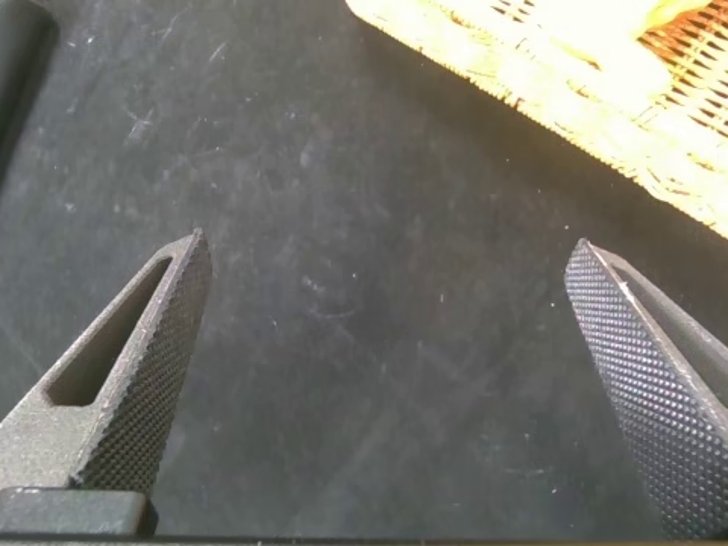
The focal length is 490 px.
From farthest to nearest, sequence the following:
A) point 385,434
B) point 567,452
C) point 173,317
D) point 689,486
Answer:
point 385,434
point 567,452
point 173,317
point 689,486

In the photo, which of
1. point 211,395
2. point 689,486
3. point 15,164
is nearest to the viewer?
point 689,486

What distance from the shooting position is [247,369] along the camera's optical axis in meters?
0.290

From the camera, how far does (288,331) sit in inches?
11.25

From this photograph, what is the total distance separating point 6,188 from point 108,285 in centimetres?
11.8

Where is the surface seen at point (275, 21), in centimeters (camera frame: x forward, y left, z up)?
(30.5, 5.5, 15.6)

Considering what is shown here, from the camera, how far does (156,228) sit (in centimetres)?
31.2

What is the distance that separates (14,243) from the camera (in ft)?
1.117

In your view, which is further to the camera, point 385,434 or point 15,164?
point 15,164

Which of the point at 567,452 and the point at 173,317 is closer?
the point at 173,317

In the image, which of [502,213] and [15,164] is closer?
[502,213]

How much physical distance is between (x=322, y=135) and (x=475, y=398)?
0.562 feet

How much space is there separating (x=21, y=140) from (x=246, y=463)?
0.281 metres

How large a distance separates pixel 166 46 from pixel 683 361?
13.52 inches

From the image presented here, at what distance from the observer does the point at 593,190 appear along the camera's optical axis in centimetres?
25.2

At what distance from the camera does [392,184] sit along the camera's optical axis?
27.9 cm

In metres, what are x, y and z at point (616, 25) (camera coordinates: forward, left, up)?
(0.197, -0.100, 0.098)

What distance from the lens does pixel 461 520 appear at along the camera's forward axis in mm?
254

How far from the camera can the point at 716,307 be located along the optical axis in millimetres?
234

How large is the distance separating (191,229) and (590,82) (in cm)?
23.2

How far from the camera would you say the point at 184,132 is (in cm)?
31.4

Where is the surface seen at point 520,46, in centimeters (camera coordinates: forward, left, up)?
(19.9, -6.3, 9.1)

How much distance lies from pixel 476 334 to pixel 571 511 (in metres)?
0.097
